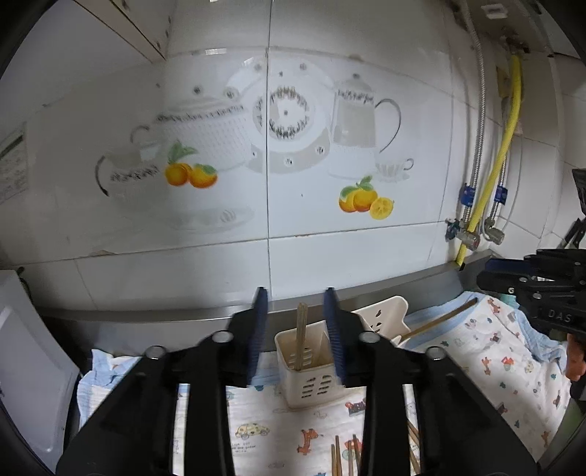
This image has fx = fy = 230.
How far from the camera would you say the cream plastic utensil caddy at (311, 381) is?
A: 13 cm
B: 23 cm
B
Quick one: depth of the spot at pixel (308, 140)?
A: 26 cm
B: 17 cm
A
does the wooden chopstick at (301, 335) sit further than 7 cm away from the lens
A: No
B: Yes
B
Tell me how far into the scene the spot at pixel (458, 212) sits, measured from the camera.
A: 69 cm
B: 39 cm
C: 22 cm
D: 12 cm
B
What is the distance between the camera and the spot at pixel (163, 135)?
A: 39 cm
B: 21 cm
B
